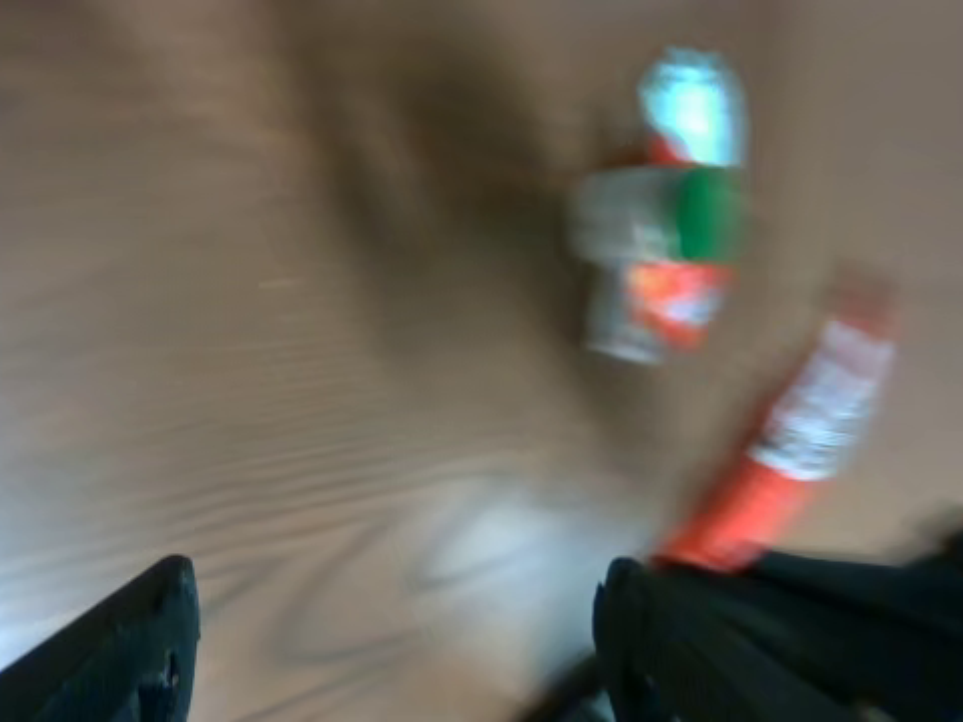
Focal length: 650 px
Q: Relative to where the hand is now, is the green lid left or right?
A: right
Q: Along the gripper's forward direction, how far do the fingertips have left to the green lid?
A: approximately 344 mm
